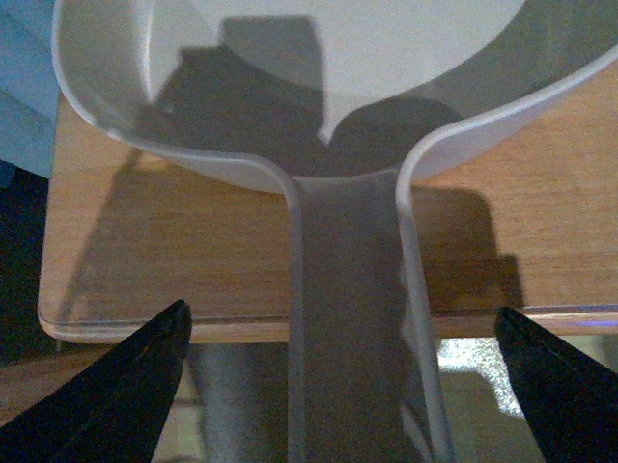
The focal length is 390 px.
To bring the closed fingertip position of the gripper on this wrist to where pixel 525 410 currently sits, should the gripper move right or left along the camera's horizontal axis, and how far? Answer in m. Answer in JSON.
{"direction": "right", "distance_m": 0.043}

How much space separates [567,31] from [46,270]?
0.25 meters

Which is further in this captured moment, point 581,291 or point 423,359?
point 581,291

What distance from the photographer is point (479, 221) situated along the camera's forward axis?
0.15m

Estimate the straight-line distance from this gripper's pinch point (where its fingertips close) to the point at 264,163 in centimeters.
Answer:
4.7

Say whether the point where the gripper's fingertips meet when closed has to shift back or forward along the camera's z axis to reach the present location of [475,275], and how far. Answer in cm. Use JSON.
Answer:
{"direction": "forward", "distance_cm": 4.9}

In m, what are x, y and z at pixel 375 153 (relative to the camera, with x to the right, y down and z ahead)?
(0.029, -0.036, 0.167)

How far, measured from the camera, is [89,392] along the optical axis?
69mm

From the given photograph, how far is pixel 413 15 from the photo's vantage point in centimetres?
17.8

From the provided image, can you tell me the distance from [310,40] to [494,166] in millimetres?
104

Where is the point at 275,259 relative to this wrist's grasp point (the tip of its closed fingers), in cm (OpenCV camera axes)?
(-2.3, -1.2, 6.3)

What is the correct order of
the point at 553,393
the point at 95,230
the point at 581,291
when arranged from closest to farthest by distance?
the point at 553,393, the point at 581,291, the point at 95,230

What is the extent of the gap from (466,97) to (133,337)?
0.516ft

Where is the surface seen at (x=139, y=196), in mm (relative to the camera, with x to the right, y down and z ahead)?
(-80, -19, 180)

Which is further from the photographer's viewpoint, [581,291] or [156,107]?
[156,107]

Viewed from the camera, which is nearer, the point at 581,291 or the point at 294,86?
the point at 581,291

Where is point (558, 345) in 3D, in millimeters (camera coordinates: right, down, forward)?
(53, 23, 81)

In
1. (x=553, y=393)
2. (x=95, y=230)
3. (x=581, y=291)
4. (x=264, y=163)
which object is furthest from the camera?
(x=95, y=230)

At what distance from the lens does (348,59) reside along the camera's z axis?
18.0cm

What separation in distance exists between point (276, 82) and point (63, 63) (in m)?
0.09

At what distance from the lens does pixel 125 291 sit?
0.17 m

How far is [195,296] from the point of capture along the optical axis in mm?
167

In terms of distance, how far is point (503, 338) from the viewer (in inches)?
3.80

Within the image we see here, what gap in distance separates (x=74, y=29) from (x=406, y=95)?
0.446 feet

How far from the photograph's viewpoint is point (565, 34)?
0.15 meters

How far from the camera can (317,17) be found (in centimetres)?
18.6

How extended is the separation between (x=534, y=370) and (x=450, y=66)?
0.14 meters
